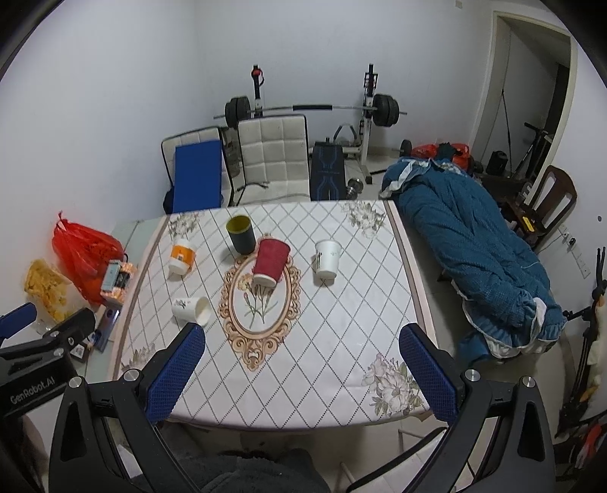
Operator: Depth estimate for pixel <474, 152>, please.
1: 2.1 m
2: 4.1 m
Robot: 1
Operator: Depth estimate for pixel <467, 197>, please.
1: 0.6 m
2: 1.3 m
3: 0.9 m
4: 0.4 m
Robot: 2
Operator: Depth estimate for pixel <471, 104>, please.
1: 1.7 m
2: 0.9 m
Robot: 1
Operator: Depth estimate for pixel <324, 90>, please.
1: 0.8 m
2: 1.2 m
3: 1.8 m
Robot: 3
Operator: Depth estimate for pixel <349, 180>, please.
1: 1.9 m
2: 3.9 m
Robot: 1
